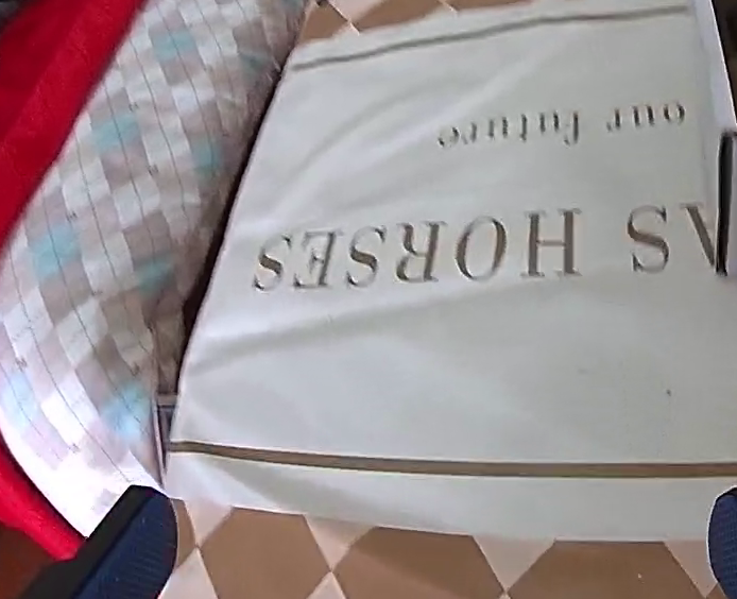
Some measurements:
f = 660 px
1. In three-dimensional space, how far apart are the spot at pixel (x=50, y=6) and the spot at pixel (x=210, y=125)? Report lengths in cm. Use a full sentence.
A string stretched from the spot at pixel (x=50, y=6) to the spot at pixel (x=210, y=125) would measure 28.0 cm.
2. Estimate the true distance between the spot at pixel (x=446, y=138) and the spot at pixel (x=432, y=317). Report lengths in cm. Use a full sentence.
The distance separating the spot at pixel (x=446, y=138) and the spot at pixel (x=432, y=317) is roughly 9.4 cm.
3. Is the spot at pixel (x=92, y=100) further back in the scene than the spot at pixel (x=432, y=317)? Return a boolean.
true
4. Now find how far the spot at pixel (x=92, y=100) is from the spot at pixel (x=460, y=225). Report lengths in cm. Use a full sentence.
The real-world distance between the spot at pixel (x=460, y=225) and the spot at pixel (x=92, y=100) is approximately 29.7 cm.
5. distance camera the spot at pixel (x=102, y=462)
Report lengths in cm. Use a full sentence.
Looking through the camera, the spot at pixel (x=102, y=462) is about 33.6 cm away.
